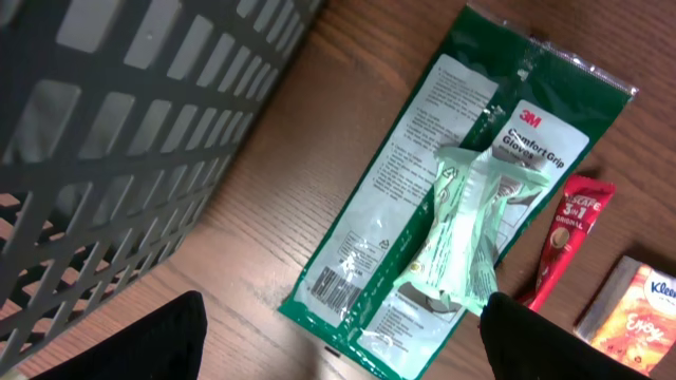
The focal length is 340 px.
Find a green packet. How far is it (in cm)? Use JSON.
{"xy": [510, 96], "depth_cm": 26.0}
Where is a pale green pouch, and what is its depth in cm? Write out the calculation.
Position in the image: (449, 272)
Endpoints: (441, 300), (497, 158)
Span in pixels = sqrt((497 - 441)^2 + (300 - 158)^2) = 153 px
Real span: about 11.2 cm
Depth = focal length * real span / span in pixels = 340 * 11.2 / 153 = 24.9 cm
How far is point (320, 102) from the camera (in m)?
0.294
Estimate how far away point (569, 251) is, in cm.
25.3
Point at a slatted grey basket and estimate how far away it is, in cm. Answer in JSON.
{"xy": [139, 77], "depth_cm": 11.5}
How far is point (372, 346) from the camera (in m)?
0.296
